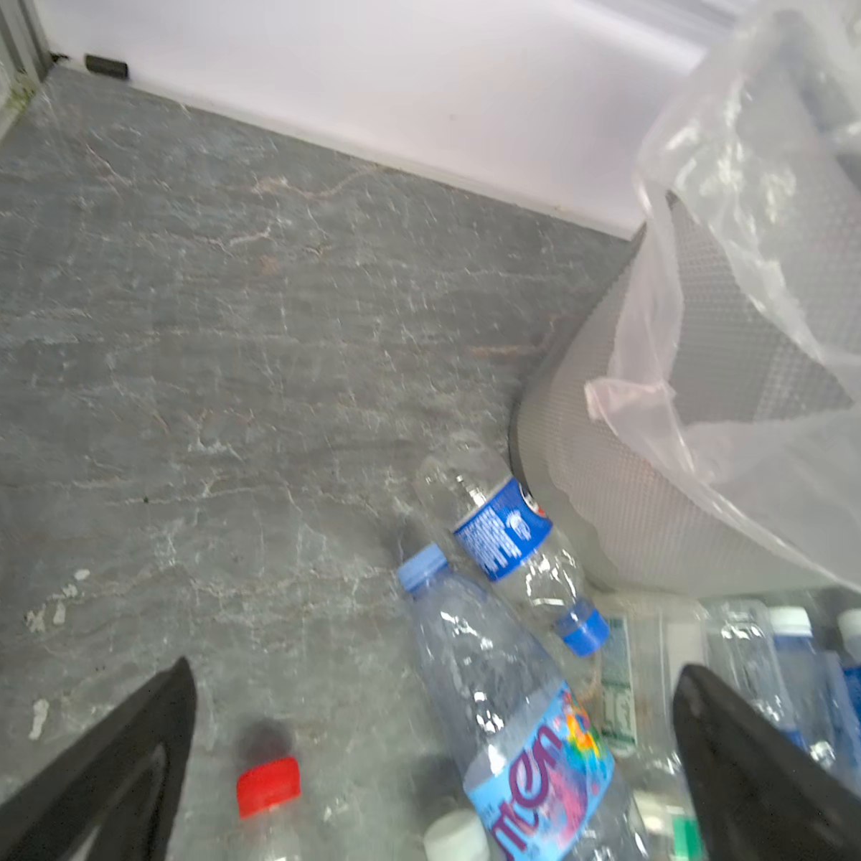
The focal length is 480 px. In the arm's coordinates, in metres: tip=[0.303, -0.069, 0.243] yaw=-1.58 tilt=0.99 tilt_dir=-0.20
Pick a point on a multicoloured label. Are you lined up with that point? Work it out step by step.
Multicoloured label: at (534, 805)
Where the gripper would land if lowered vertically: (307, 706)
Error right in the image ≈ 0.116 m
Error up in the image ≈ -0.043 m
Image right, in the arm's axes = (cos(yaw), sin(yaw)) = (cos(-1.58), sin(-1.58)) = (-0.009, -1.000)
Image up, in the arm's axes = (-sin(yaw), cos(yaw)) = (1.000, -0.009)
Move = error right × image right + error up × image up = 0.116 × (-0.009, -1.000) + (-0.043) × (1.000, -0.009) = (-0.044, -0.116) m
Target = tip + move = (0.303, -0.069) + (-0.044, -0.116) = (0.259, -0.185) m
Length of the move = √((-0.044)² + (-0.116)²) = 0.124 m
Lined up (within 0.02 m)? 0.124 ≥ 0.02, so no
